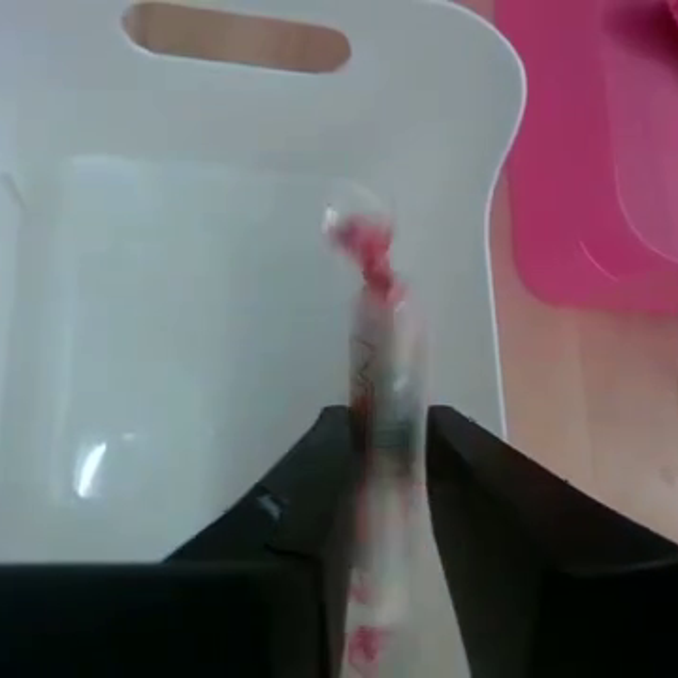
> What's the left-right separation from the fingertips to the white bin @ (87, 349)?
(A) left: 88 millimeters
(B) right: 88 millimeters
A
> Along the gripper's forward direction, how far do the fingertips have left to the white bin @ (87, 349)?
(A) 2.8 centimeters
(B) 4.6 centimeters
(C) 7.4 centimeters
C
